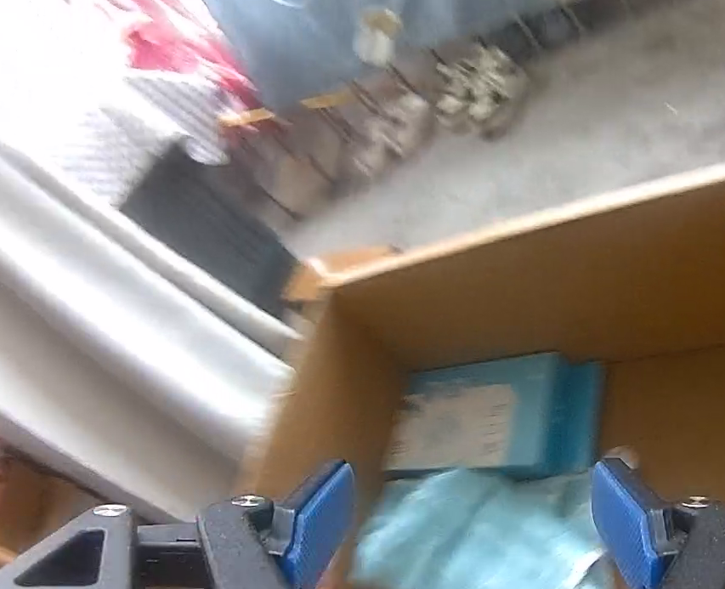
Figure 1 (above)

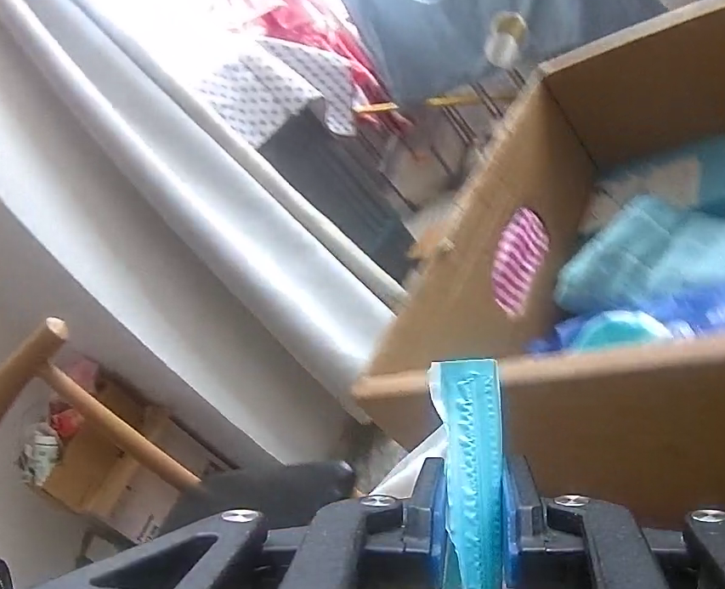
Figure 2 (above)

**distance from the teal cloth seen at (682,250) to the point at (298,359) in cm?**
98.1cm or so.

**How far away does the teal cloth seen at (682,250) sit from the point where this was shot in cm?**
About 31.0cm.

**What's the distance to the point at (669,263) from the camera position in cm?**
30.8cm.

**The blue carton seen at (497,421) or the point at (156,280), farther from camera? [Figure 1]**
The point at (156,280) sits farther back.

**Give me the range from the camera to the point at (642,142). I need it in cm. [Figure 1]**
About 114.9cm from the camera.

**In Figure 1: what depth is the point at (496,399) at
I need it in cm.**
The camera is 35.2cm from the point at (496,399).

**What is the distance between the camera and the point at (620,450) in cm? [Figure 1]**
Depth: 29.9cm.

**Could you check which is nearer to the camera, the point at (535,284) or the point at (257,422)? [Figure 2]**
The point at (535,284) is the nearer one.

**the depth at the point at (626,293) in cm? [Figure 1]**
It's 28.6cm away.

